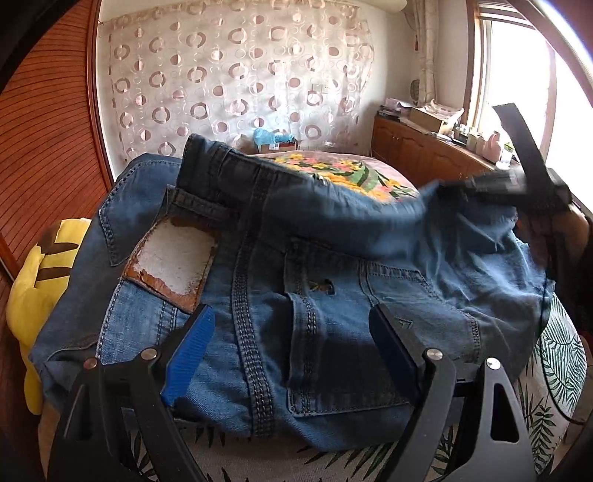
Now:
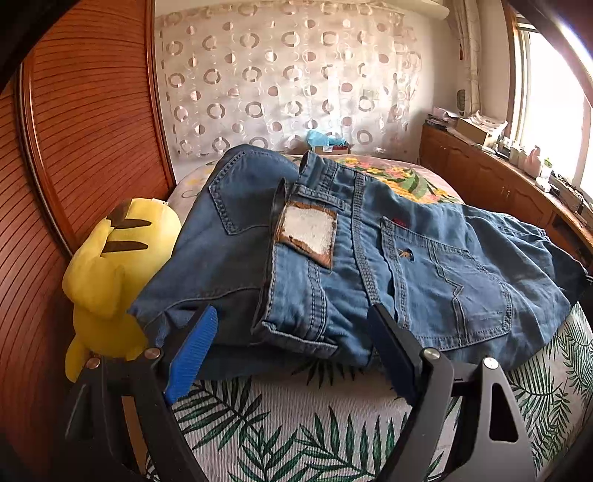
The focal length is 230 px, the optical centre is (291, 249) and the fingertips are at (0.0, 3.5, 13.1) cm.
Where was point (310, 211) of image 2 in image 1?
[186, 231]
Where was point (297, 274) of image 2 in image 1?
[141, 326]
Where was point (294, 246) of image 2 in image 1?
[144, 285]
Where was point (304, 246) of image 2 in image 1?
[159, 285]
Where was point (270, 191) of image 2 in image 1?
[157, 207]
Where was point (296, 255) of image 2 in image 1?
[147, 297]
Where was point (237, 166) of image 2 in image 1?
[129, 181]
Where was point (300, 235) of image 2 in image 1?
[159, 268]
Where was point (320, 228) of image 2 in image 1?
[192, 255]
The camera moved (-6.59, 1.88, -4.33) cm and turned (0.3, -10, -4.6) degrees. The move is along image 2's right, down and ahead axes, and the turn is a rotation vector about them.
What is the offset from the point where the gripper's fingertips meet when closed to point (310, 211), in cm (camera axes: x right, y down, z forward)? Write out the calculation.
In image 1: (186, 231)
Lens distortion: too large to triangulate
Depth by eye: about 20.8 cm
Right of the camera = (x - centre x) * depth / focal length = (310 - 291) * 20.8 / 230 = 1.7 cm
Down from the camera = (y - centre y) * depth / focal length = (211 - 249) * 20.8 / 230 = -3.4 cm
From the fingertips = (right, down, depth) - fingertips = (1.7, -3.4, 20.8) - (0.0, 3.5, 13.1) = (1.7, -6.9, 7.7) cm
Between the fingers? no
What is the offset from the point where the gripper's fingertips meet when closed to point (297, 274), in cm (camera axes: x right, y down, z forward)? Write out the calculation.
In image 1: (141, 326)
Lens distortion: too large to triangulate
Depth by eye: about 15.2 cm
Right of the camera = (x - centre x) * depth / focal length = (297 - 291) * 15.2 / 230 = 0.4 cm
Down from the camera = (y - centre y) * depth / focal length = (274 - 249) * 15.2 / 230 = 1.7 cm
From the fingertips = (right, down, depth) - fingertips = (0.4, 1.7, 15.2) - (0.0, 3.5, 13.1) = (0.4, -1.8, 2.1) cm
Between the fingers? no
